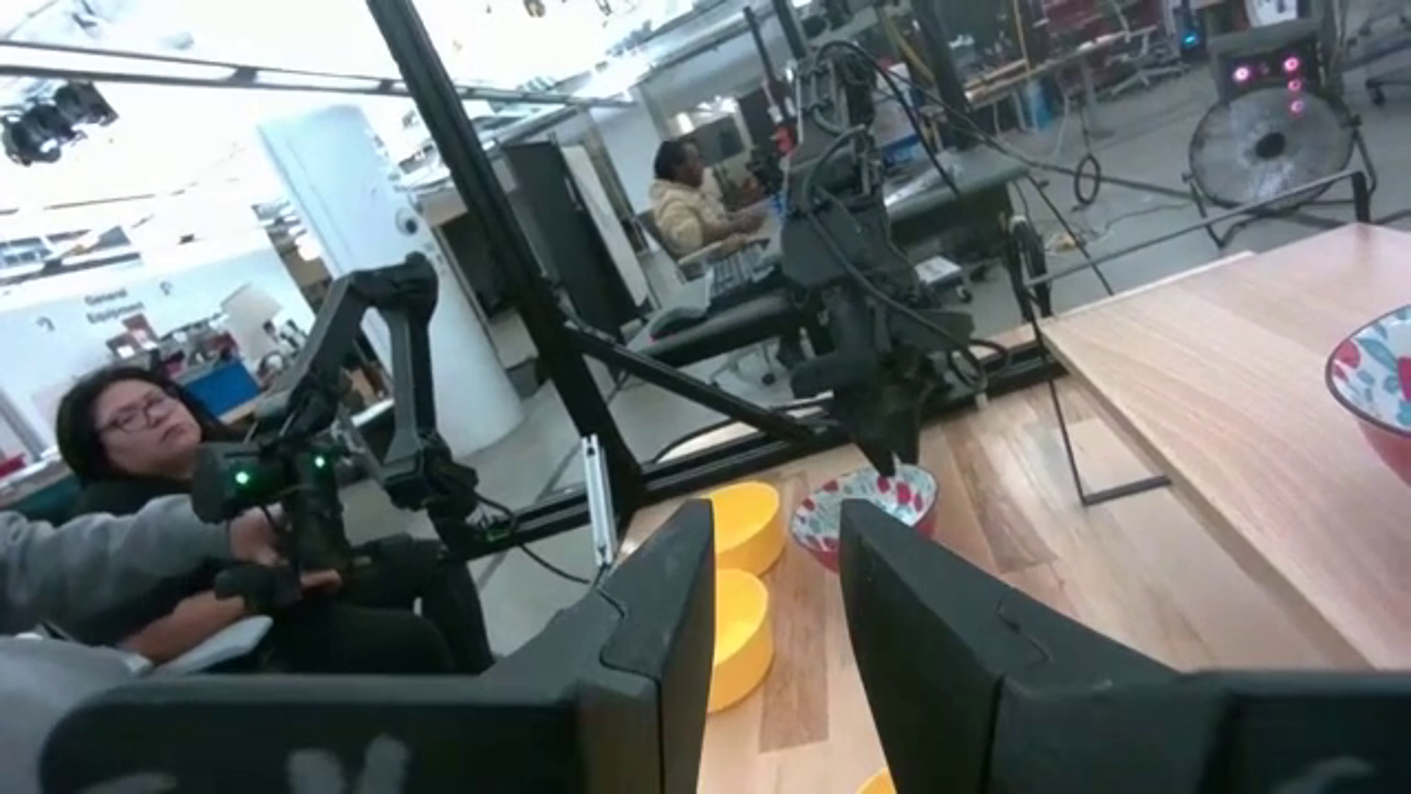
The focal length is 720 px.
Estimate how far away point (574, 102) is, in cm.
467.9
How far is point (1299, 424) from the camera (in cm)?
30.0
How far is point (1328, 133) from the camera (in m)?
2.985
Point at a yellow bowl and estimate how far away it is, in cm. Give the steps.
Location: (741, 596)
Endpoints: (739, 700), (747, 574)
Span in the image = √((747 - 739)² + (700 - 574)²) = 126 px
Actual span ≈ 9.0 cm
Depth = focal length · actual span / span in the image = 720 · 9.0 / 126 = 51.4 cm
